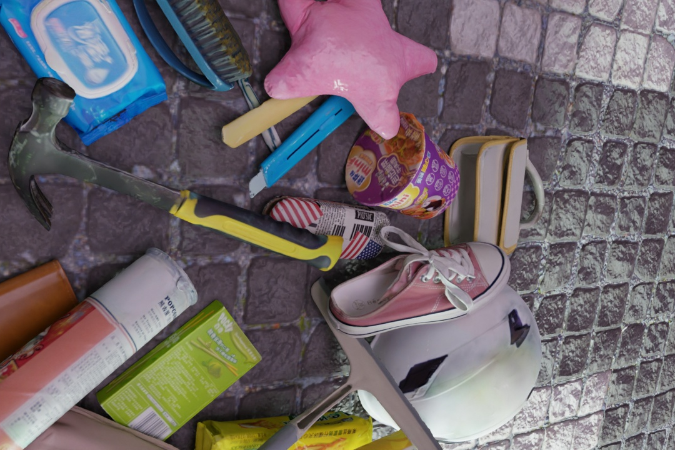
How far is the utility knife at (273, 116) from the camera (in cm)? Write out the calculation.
Edge pixels: (229, 147), (315, 95)
Real size across the view ≈ 10.5 cm
Size in pixels = √((315 − 229)² + (147 − 95)²) = 100 px
Focal length ≈ 570 px
Depth = focal length × real size / size in pixels = 570 × 10.5 / 100 = 59.9 cm
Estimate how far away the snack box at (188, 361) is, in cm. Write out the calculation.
Edge pixels: (113, 420), (237, 323)
Real size across the view ≈ 16.9 cm
Size in pixels = √((237 − 113)² + (420 − 323)²) = 157 px
Depth = focal length × real size / size in pixels = 570 × 16.9 / 157 = 61.4 cm
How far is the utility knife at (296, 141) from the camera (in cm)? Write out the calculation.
Edge pixels: (249, 191), (347, 100)
Real size across the view ≈ 14.6 cm
Size in pixels = √((347 − 249)² + (191 − 100)²) = 134 px
Depth = focal length × real size / size in pixels = 570 × 14.6 / 134 = 62.1 cm
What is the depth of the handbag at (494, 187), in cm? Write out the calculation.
Edge pixels: (507, 136), (507, 254)
Real size across the view ≈ 16.3 cm
Size in pixels = 254 − 136 = 118 px
Depth = focal length × real size / size in pixels = 570 × 16.3 / 118 = 78.7 cm
